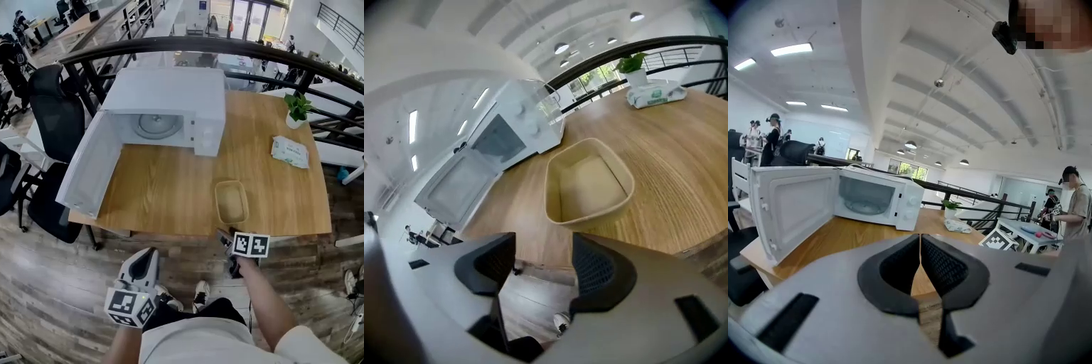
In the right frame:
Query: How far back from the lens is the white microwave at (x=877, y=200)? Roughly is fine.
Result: 67 centimetres
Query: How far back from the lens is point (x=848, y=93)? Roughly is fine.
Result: 325 centimetres
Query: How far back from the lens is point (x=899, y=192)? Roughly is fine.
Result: 54 centimetres
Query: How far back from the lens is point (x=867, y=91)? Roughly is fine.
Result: 142 centimetres
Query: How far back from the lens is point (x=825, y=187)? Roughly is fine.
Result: 39 centimetres
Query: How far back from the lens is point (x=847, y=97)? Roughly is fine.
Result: 338 centimetres
